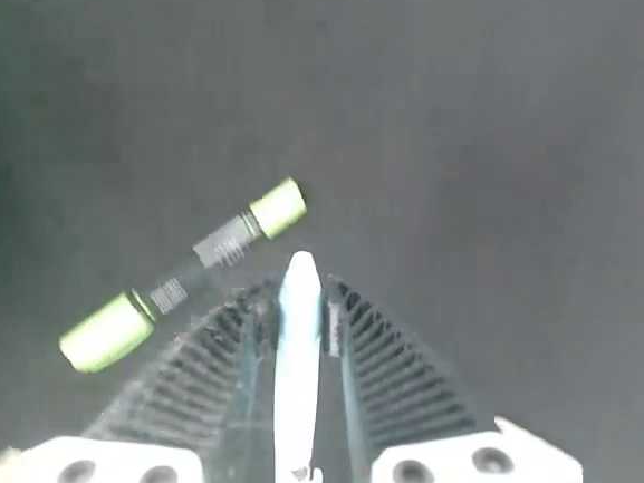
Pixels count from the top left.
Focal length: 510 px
Question: How far back from the lens is the white pen near (298, 357)?
(A) 26.9 centimeters
(B) 18.6 centimeters
(C) 12.9 centimeters
Answer: (C) 12.9 centimeters

Question: Please tell me the depth of pixel (108, 95) as seen from the camera.
(A) 24.2 centimeters
(B) 52.2 centimeters
Answer: (A) 24.2 centimeters

Question: depth check: pixel (159, 139) beyond pixel (309, 332)?
(A) Yes
(B) No
Answer: (A) Yes

